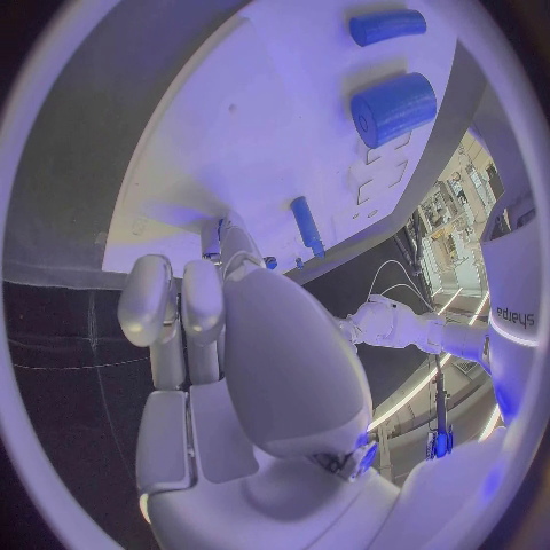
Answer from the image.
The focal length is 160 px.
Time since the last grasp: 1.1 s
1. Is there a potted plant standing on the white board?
No, there isn't.
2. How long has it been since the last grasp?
1.1 s
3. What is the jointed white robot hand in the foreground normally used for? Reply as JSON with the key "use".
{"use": "gripping and handling objects"}
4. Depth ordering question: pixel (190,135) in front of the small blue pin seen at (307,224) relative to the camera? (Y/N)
Y
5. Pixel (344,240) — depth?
Maybe 14.3 inches.
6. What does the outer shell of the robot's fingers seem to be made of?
Smooth hard plastic
